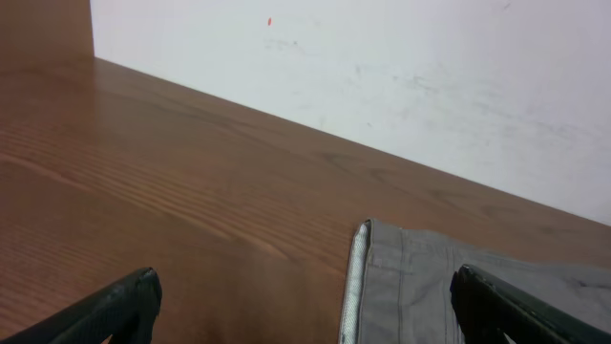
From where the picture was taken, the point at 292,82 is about 58.4cm away.
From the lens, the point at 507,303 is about 7.1cm away.
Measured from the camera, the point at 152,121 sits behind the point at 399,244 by 9.1cm.
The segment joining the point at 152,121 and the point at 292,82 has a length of 25.4cm.
